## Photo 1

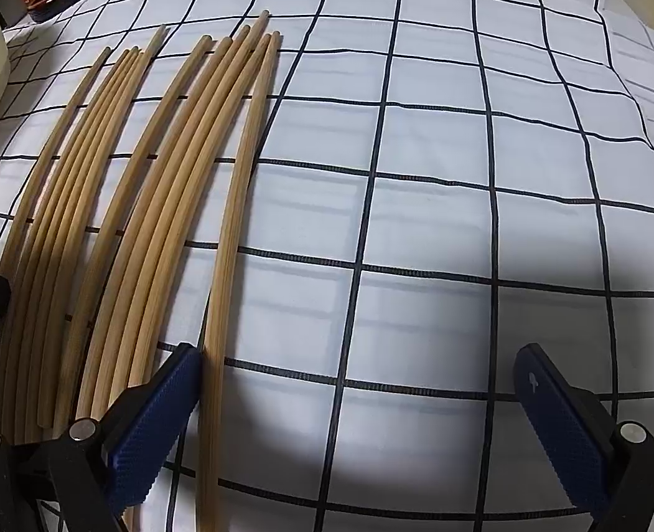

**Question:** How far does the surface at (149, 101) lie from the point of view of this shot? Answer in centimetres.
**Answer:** 17.3

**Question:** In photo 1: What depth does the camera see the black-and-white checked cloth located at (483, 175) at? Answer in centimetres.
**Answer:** 13.8

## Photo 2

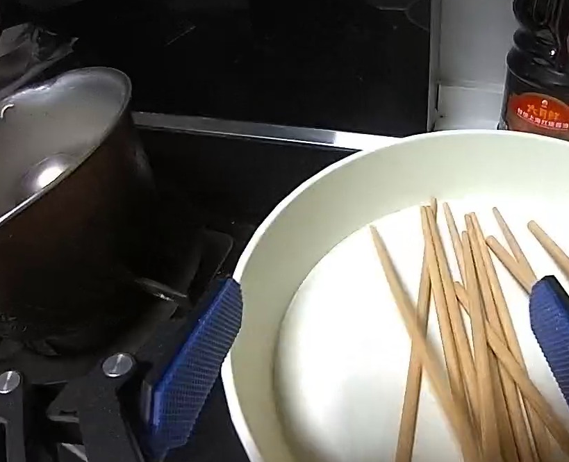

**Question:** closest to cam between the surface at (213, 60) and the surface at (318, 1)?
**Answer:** surface at (318, 1)

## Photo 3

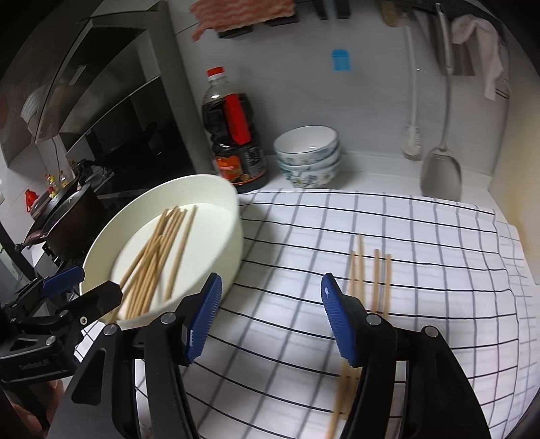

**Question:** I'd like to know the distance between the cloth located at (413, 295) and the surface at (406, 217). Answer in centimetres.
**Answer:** 13.0

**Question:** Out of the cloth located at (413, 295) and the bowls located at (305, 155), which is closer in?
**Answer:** cloth

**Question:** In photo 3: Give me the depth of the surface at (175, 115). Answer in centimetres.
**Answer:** 36.4

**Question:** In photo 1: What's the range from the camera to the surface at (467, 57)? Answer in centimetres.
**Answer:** 16.8

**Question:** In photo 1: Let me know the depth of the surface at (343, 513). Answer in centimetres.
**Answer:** 9.6

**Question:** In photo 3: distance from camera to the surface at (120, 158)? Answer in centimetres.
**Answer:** 50.7

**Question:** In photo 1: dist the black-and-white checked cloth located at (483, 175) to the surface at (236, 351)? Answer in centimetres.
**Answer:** 11.1

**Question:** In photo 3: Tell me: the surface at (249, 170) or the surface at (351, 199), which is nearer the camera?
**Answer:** surface at (351, 199)

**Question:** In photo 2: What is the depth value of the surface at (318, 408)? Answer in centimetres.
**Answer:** 21.8

